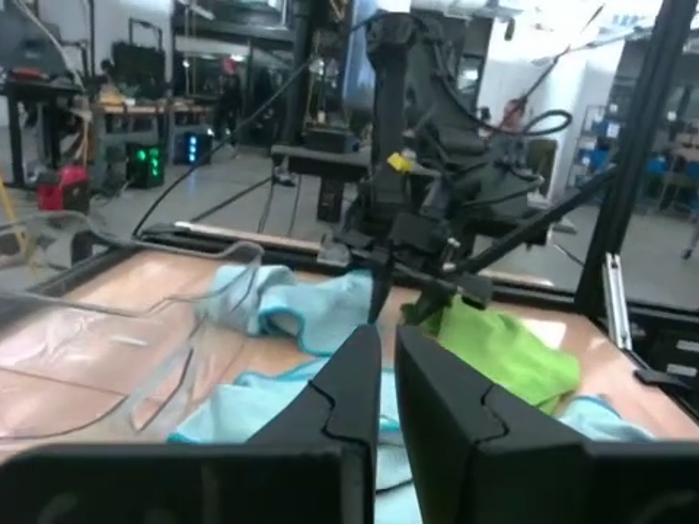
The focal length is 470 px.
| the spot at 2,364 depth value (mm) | 414 |
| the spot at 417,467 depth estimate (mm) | 85 |
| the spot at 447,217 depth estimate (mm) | 549 |
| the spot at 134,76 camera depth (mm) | 4672 |
